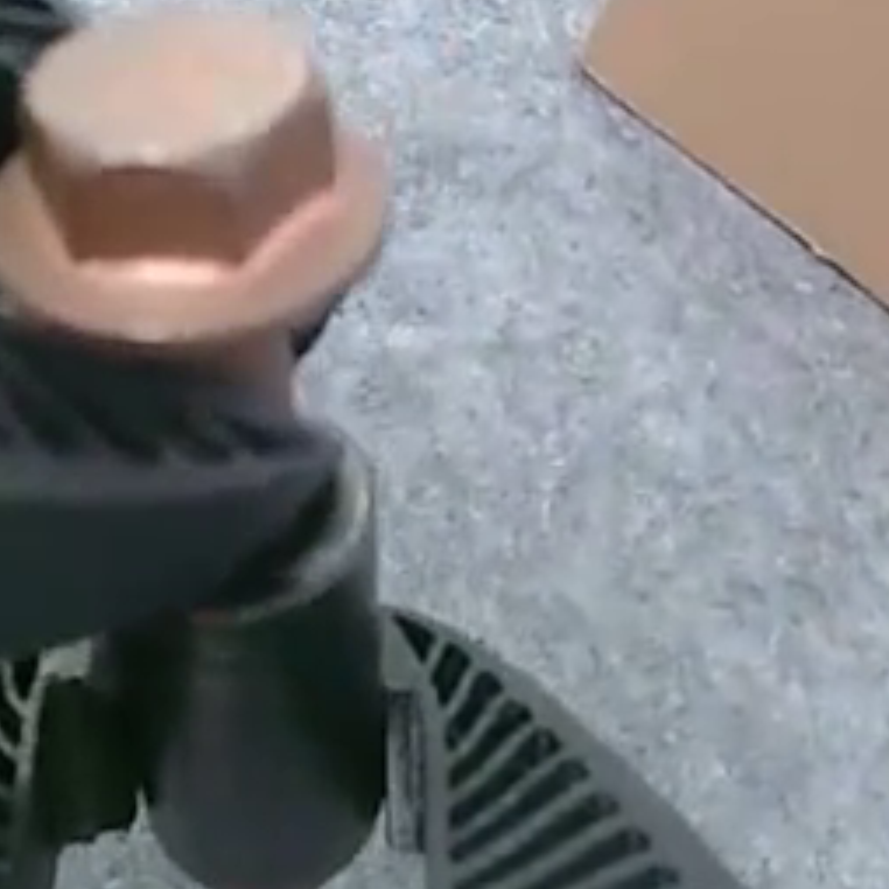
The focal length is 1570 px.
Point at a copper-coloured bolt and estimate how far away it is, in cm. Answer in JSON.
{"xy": [190, 208], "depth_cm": 7.7}
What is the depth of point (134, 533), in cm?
8.1
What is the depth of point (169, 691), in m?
0.108
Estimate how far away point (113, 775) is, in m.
0.114
